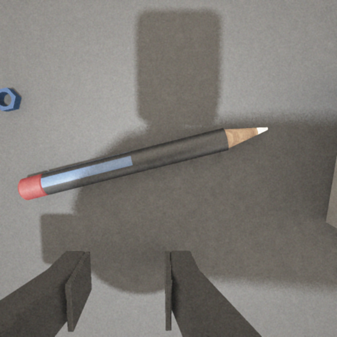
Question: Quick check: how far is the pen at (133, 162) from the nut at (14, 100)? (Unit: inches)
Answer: The Euclidean distance from the pen at (133, 162) to the nut at (14, 100) measures 2.5 inches.

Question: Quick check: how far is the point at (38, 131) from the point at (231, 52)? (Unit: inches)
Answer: The Euclidean distance from the point at (38, 131) to the point at (231, 52) measures 4.0 inches.

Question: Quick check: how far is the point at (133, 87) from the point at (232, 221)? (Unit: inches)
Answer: The Euclidean distance from the point at (133, 87) to the point at (232, 221) measures 3.3 inches.

